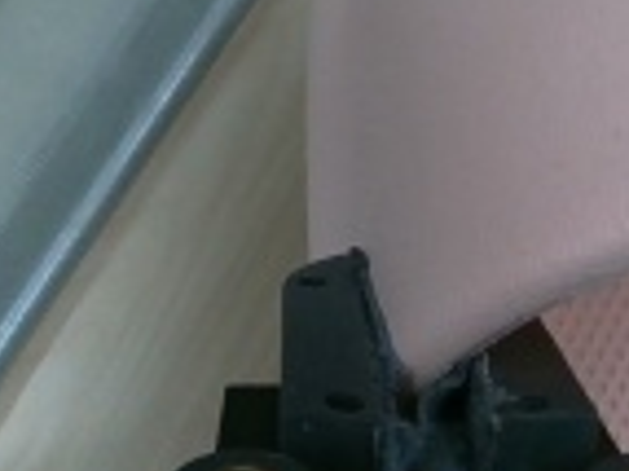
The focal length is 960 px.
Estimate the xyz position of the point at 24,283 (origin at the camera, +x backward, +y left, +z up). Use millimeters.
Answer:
(-251, 77, -13)

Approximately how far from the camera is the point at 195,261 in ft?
0.85

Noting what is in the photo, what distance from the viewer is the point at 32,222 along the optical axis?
0.26m

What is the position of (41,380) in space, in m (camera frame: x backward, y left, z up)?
(-0.256, 0.074, -0.039)

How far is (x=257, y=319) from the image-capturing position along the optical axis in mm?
255

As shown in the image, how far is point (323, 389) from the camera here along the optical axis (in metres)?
0.08

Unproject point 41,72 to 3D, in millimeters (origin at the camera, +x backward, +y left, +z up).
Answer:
(-267, 76, 45)

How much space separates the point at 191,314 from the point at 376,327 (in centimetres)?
16.7

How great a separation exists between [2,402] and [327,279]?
18.0 cm

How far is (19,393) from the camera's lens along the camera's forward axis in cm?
25.6

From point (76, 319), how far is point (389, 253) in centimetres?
17.5

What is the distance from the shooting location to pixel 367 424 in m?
0.08

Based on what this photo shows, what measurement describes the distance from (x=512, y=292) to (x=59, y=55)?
21.2 cm

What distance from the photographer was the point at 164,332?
10.08 inches

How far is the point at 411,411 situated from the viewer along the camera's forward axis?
90 millimetres

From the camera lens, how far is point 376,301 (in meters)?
0.10

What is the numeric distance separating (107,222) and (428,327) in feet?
0.60

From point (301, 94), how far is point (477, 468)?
190 millimetres
